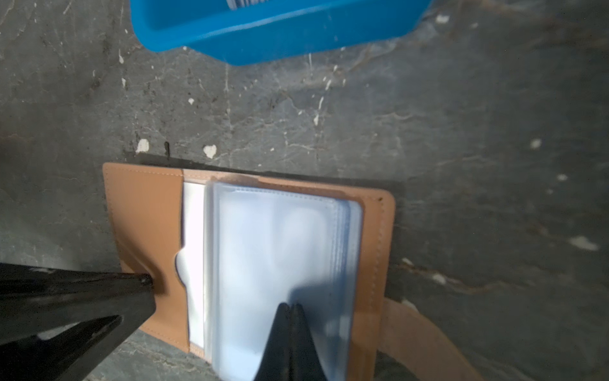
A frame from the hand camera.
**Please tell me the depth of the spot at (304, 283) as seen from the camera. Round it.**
4 in

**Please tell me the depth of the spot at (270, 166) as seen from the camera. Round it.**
4 in

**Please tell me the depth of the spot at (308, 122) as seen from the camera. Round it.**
4 in

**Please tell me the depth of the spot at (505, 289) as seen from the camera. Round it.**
3 in

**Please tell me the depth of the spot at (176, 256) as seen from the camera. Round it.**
5 in

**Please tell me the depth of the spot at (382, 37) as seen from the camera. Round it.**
3 in

